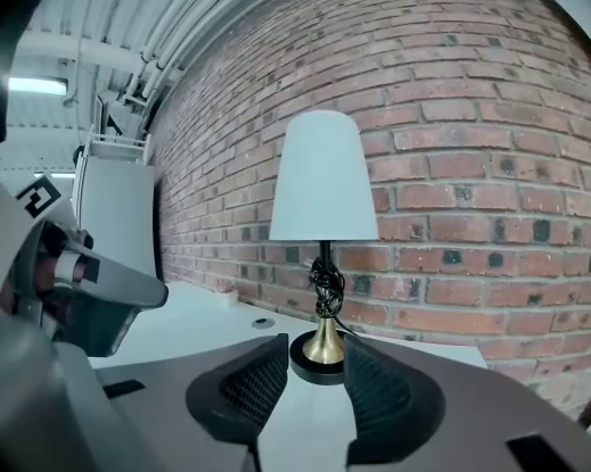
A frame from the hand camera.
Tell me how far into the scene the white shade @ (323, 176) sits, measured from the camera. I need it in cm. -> 19 centimeters
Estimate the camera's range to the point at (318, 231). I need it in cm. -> 18 centimeters
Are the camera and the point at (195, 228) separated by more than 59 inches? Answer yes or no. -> no
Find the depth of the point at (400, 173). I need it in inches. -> 11 inches
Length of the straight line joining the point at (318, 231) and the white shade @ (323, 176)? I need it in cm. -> 6 centimeters
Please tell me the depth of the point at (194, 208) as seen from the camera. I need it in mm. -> 763 millimeters
